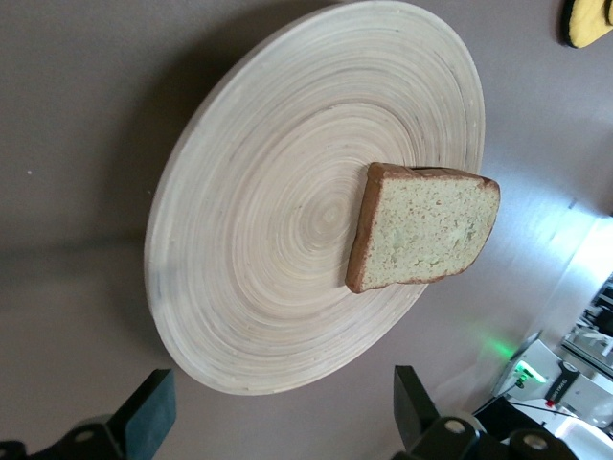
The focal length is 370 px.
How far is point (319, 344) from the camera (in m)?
0.344
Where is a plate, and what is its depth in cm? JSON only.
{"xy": [269, 241], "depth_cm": 27.0}
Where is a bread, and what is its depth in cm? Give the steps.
Location: (426, 235)
Endpoints: (413, 284), (437, 168)
Span in the image = sqrt((437 - 413)**2 + (284 - 168)**2) = 118 px
Real span ~ 11.2 cm
Depth = focal length * real span / span in the image = 370 * 11.2 / 118 = 35.1 cm
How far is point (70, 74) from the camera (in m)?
0.165
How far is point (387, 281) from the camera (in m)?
0.342
